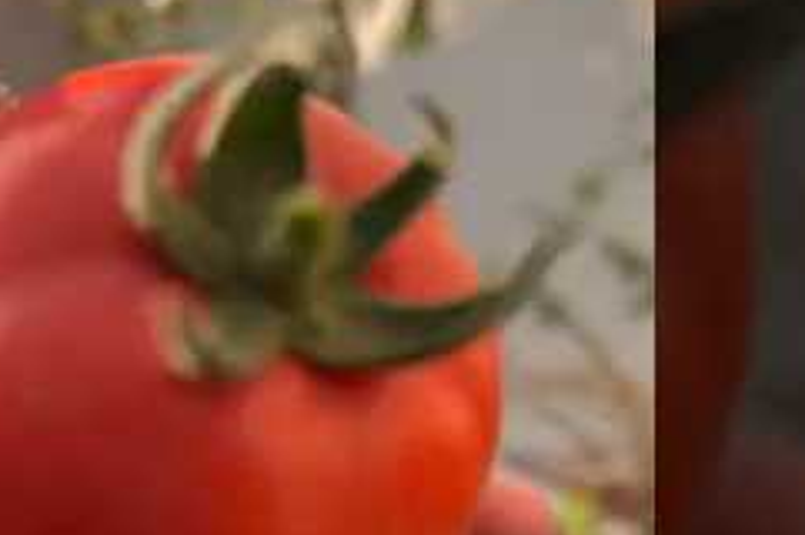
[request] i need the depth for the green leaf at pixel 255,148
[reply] Its depth is about 304 mm.
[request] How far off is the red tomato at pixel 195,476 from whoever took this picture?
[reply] The depth is 304 mm.
